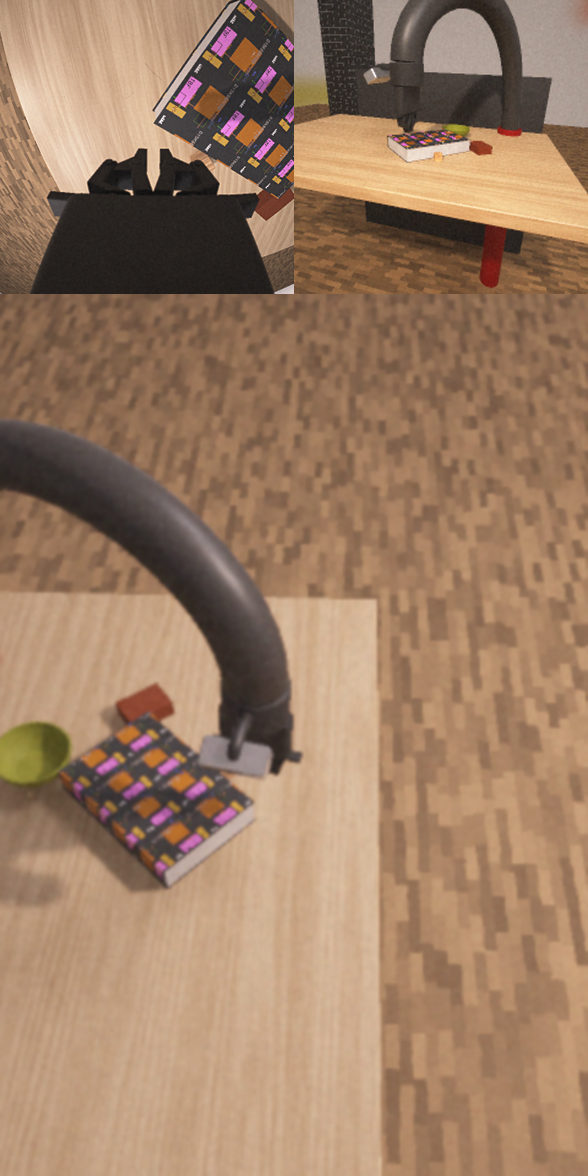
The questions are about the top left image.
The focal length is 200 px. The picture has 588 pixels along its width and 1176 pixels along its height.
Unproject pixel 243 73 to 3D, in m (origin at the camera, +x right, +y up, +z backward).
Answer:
(0.079, 0.061, -0.141)

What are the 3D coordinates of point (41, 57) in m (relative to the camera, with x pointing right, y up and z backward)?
(-0.106, 0.088, -0.164)

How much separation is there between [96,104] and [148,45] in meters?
0.077

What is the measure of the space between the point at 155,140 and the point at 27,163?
117.2 cm

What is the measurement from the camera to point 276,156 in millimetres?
181

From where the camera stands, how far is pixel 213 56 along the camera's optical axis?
136 mm

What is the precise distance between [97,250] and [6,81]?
45.28 inches

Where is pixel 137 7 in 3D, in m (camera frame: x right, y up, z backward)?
(-0.010, 0.123, -0.145)

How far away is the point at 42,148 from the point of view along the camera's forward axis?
213mm

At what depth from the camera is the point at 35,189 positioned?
3.905 feet

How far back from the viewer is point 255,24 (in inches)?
4.75

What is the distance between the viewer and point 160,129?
0.668 ft

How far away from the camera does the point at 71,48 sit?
0.161 m

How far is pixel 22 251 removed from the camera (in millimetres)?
1639

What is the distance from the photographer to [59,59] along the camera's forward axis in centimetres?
16.6
